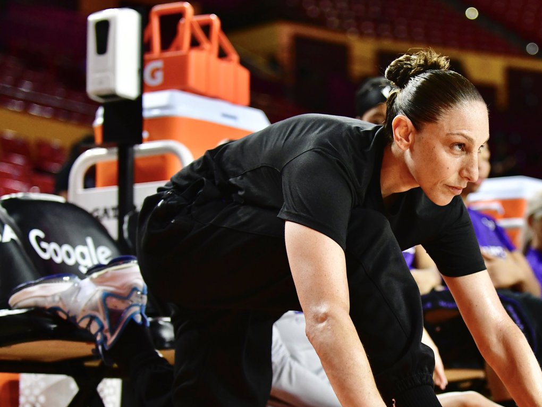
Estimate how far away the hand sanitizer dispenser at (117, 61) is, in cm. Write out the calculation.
Opposite edges: (112, 8), (112, 101)
True span ≈ 27.4 cm
Span in the image = 101 − 8 = 93 px
Focal length ≈ 1750 px
Depth = focal length × true span ÷ span in the image = 1750 × 27.4 ÷ 93 = 515.6 cm
